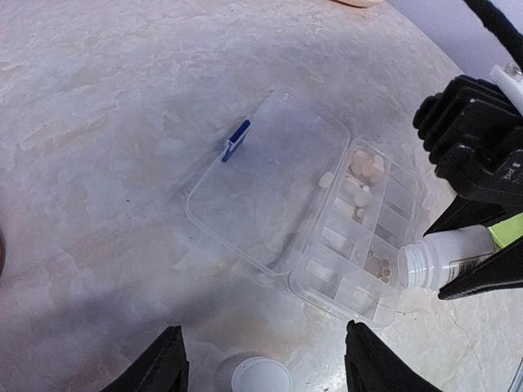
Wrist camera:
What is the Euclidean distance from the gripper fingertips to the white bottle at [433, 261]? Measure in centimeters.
9.9
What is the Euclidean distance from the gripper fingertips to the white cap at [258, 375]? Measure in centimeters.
5.5
